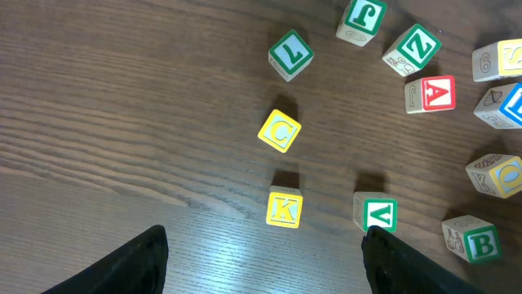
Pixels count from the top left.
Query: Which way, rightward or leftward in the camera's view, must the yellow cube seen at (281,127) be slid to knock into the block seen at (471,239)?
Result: rightward
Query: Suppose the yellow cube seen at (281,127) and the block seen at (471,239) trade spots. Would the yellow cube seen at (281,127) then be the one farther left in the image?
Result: no
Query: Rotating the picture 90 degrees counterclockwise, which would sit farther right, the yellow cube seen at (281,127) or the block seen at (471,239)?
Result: the block
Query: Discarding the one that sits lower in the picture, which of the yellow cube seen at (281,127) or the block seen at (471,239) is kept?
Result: the yellow cube
